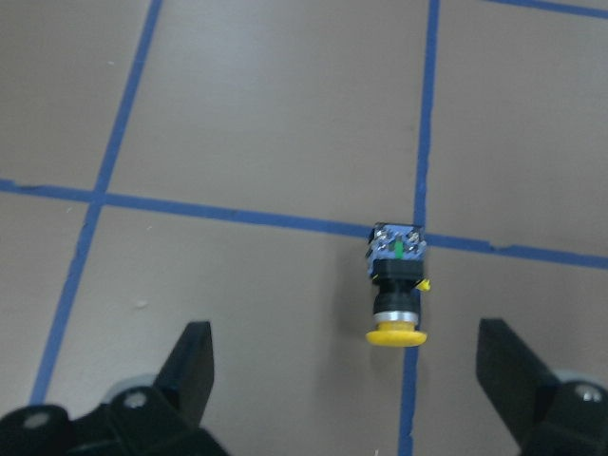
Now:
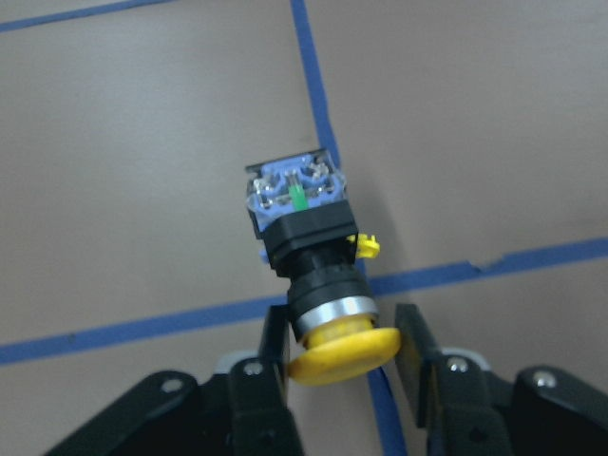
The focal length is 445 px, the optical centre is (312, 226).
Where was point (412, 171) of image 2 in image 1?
[474, 173]
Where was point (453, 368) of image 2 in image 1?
on the gripper
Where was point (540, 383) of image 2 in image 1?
on the gripper
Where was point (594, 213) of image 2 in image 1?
[576, 236]
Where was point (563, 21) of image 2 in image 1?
out of view
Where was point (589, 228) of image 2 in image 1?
[569, 244]
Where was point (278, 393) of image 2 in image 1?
on the gripper
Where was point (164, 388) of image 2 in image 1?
on the gripper
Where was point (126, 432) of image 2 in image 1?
on the gripper
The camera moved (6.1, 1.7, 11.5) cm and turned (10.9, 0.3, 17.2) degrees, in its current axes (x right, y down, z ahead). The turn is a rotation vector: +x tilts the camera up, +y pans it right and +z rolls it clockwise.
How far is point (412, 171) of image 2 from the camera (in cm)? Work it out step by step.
In image 1: (474, 173)
Lens distortion: small
With the camera's turn undone = (474, 173) rotated by (-10.9, -0.3, -17.2) degrees = (459, 212)
Parallax in x = 459 - 412 = 47 px
Pixels from centre = 459 - 312 = 147 px
Depth = (focal length * move right - pixels from centre * move ahead) / parallax = (445 * 6.1 - 147 * 11.5) / 47 = (2714.5 - 1690.5) / 47 = 1024 / 47 = 21.8 cm
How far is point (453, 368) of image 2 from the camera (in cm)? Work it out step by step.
In image 1: it moves with the camera, so can't triangulate
Depth by eye ≈ 11.1 cm
